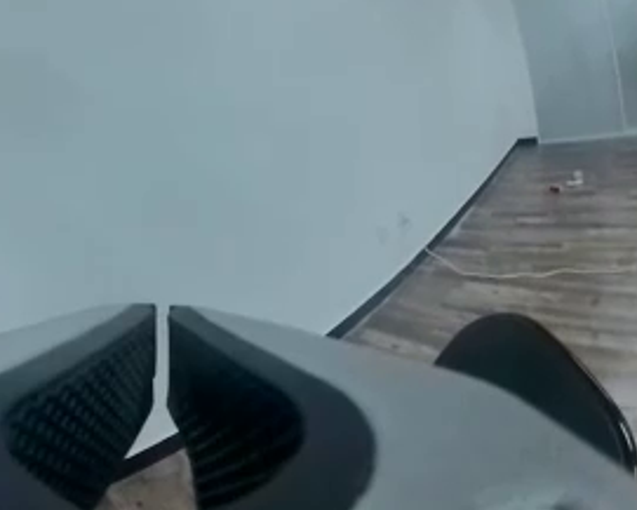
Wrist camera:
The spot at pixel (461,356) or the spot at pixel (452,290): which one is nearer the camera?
The spot at pixel (461,356).
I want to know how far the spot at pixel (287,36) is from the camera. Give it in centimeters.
126.0 centimeters.
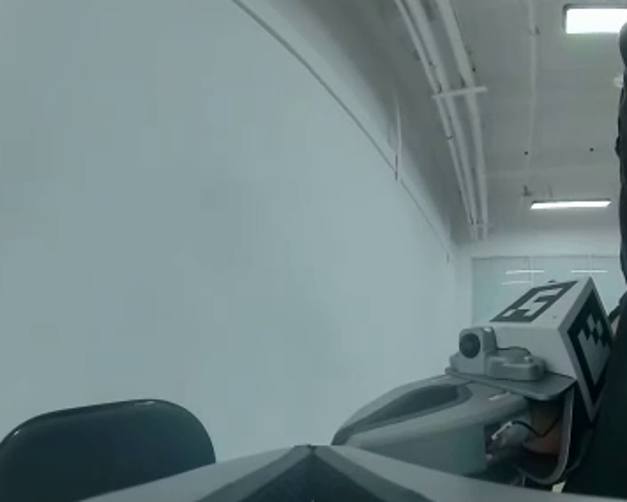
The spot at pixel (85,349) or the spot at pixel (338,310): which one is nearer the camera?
The spot at pixel (85,349).
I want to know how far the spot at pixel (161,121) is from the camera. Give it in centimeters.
53.1 centimeters.
